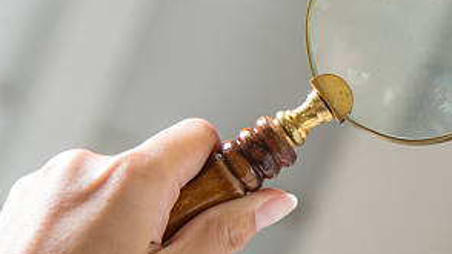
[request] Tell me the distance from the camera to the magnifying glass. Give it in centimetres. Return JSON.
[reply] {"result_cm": 67.1}
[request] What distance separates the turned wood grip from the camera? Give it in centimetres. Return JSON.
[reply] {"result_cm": 62.3}
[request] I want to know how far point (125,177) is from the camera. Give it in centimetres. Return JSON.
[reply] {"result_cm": 60.8}
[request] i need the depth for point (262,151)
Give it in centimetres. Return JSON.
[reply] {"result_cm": 61.8}
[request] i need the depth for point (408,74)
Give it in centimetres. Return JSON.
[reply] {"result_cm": 67.2}
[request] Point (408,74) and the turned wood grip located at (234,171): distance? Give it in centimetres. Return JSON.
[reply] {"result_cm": 9.6}
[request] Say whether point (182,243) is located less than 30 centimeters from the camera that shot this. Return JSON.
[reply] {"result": false}
